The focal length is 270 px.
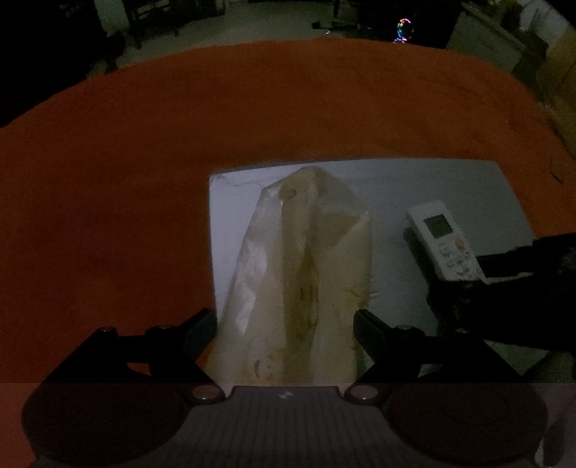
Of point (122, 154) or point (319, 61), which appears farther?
point (319, 61)

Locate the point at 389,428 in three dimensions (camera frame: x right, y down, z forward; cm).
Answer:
(2.2, 3.8, 4.5)

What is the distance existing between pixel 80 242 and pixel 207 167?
16.6 cm

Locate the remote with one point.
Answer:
[444,239]

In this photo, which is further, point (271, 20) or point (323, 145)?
point (271, 20)

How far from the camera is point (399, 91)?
36.3 cm

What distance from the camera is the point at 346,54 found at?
0.41m

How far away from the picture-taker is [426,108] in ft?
1.15

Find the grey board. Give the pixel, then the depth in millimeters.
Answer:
(413, 187), 254 millimeters

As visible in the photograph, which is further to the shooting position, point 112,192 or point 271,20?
point 271,20

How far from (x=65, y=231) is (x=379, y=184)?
353 mm

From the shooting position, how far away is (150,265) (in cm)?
22.5

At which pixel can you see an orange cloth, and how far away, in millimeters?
[179, 151], 282 millimeters

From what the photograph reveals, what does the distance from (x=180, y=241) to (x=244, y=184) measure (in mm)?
79

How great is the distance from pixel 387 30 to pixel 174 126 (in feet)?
4.50

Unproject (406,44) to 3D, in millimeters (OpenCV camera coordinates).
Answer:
(294, -501, 465)

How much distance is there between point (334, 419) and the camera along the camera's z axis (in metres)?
0.05

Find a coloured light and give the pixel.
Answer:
[404, 30]

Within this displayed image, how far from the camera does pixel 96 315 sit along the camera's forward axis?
0.658ft

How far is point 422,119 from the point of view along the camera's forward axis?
33.5cm

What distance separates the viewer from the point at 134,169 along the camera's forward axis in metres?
0.27
